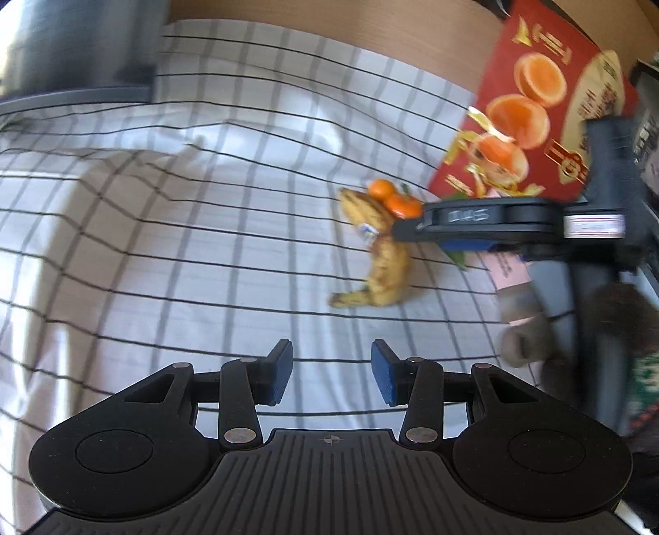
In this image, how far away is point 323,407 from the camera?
0.604ft

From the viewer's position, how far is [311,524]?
0.124 feet

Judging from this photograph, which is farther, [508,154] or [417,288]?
[508,154]

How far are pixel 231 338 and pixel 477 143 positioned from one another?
375 mm

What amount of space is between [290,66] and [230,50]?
83 millimetres

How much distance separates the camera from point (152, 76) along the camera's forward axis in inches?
7.95

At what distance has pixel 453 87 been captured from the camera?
36.4cm

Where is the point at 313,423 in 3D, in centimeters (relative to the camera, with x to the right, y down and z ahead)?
(-1.0, 9.4, 17.4)

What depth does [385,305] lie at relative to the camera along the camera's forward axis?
9.56 inches

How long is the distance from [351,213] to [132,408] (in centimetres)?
27.6

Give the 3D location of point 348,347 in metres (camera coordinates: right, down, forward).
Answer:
(0.013, 0.056, 0.220)

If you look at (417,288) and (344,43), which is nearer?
(417,288)

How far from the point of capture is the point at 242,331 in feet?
0.671

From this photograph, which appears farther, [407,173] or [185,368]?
[407,173]

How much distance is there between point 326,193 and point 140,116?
0.256 meters

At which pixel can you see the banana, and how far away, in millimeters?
[384,271], 247 millimeters

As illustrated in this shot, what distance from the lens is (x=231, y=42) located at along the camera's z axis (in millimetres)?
295

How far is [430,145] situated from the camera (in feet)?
1.405
